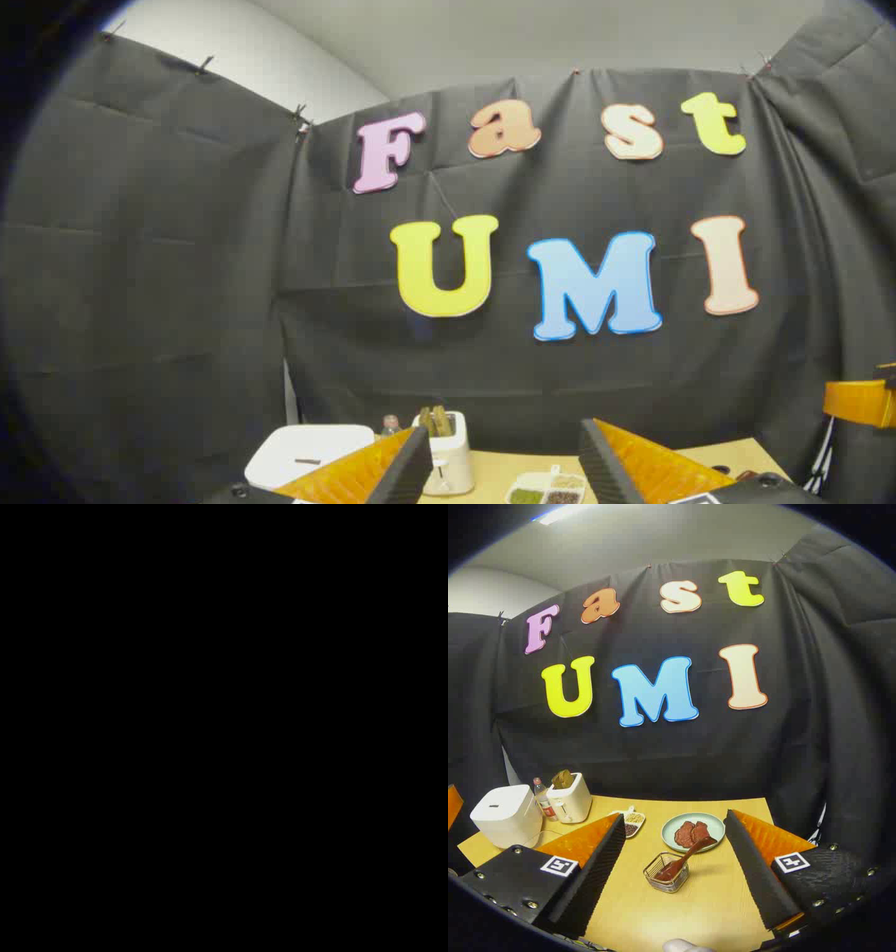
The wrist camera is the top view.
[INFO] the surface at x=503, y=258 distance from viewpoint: 1001 millimeters
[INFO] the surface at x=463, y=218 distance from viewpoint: 1066 millimeters
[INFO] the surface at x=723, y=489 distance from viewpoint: 47 millimeters
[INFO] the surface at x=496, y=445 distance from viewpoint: 896 millimeters
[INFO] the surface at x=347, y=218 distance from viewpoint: 1237 millimeters
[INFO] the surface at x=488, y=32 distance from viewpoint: 2043 millimeters
